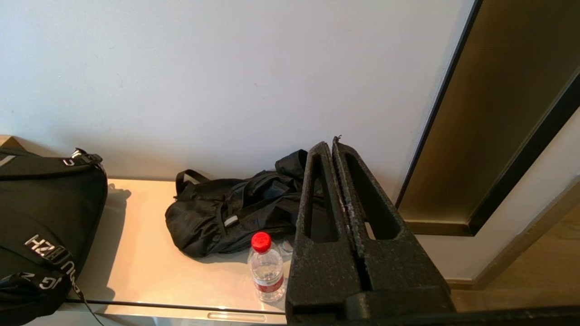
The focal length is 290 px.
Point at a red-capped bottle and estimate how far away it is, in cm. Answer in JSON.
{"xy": [267, 267], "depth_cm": 50.3}
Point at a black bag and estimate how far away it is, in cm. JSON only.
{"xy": [231, 213], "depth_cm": 66.9}
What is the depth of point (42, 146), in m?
0.784
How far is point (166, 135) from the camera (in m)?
0.726
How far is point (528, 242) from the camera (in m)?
1.052
